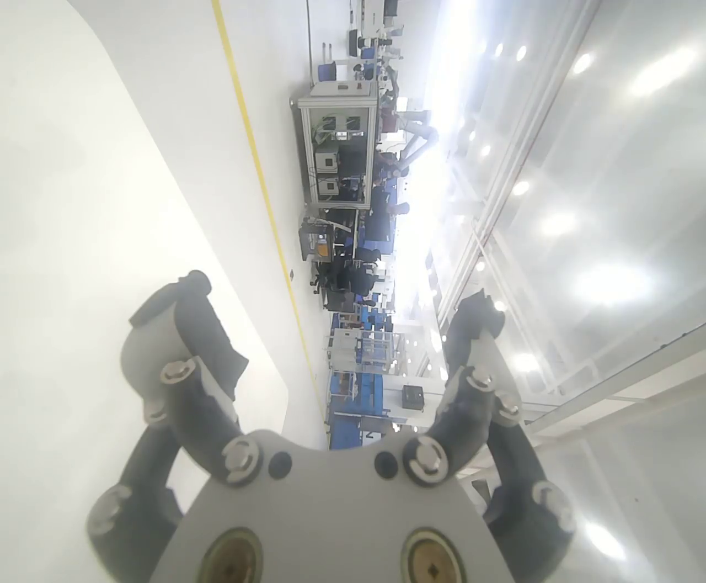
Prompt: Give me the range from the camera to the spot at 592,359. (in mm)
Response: 4085

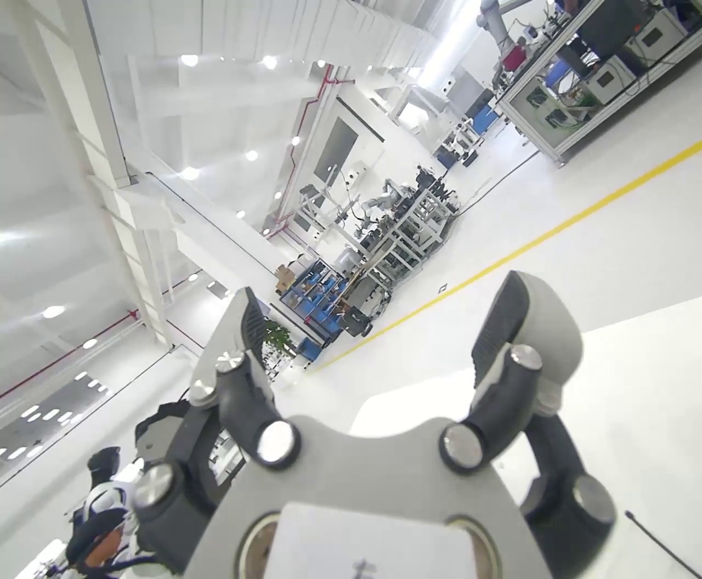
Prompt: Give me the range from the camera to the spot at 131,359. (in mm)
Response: 5289

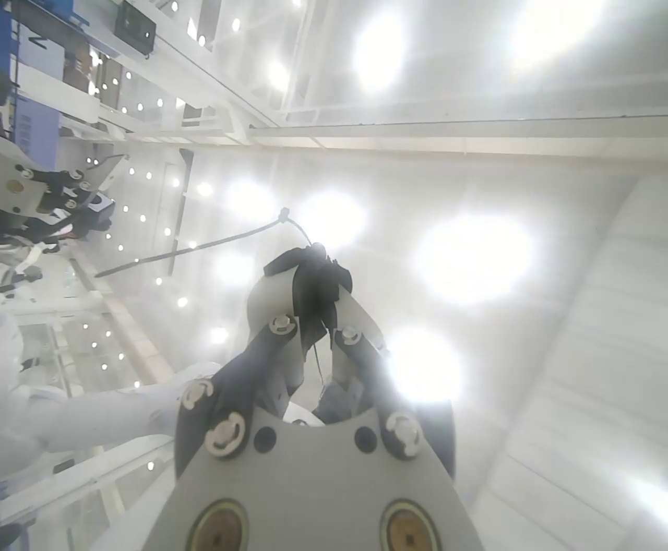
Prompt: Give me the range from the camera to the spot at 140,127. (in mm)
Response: 5613

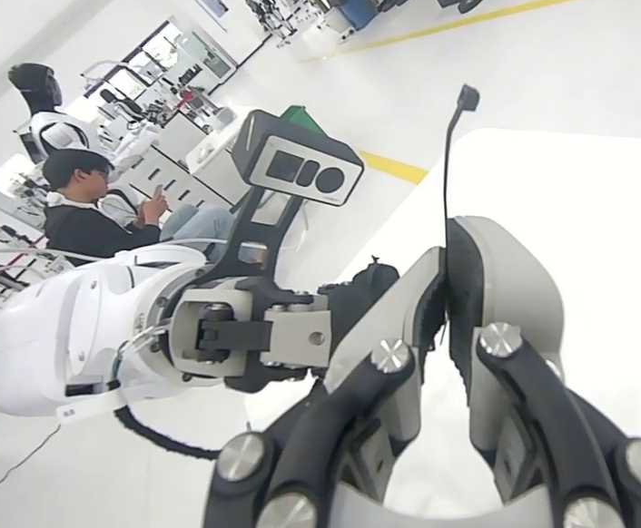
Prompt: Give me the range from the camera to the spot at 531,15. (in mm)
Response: 2207

